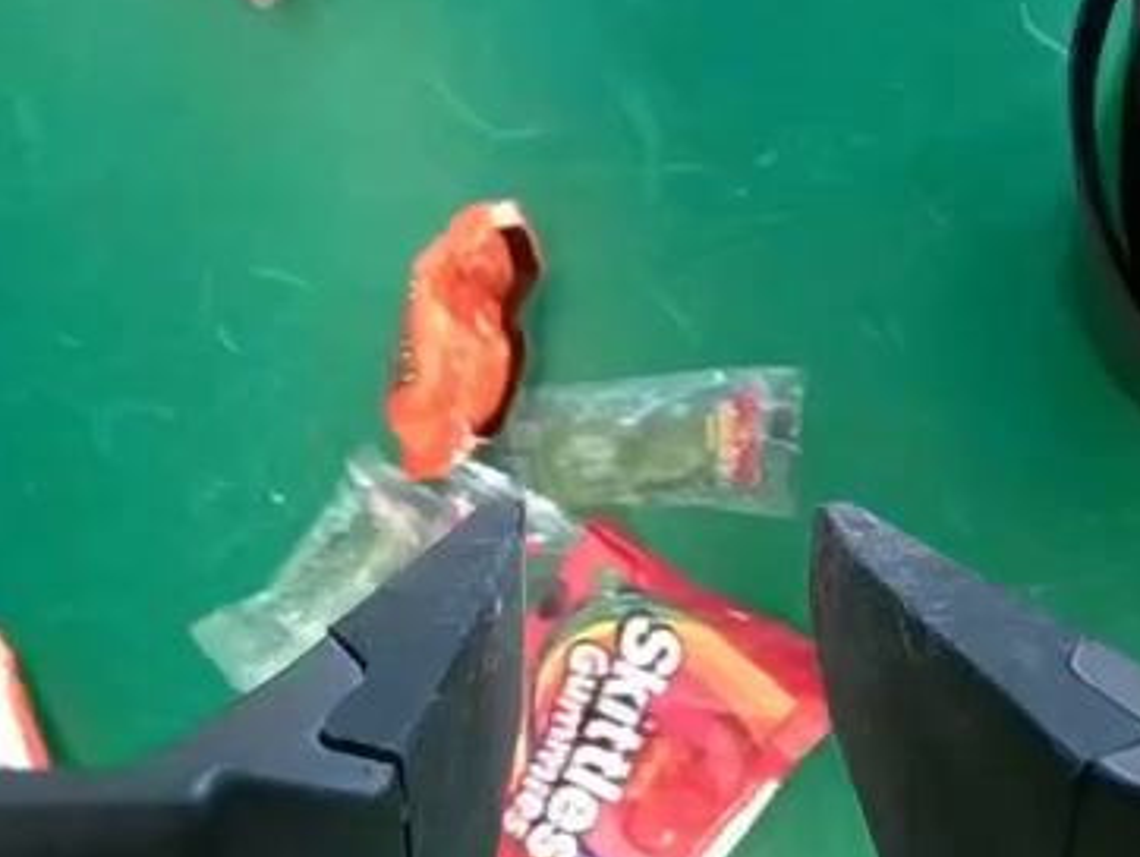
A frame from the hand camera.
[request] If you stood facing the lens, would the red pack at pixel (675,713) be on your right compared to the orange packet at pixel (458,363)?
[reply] no
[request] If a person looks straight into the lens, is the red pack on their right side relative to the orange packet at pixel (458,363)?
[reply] no
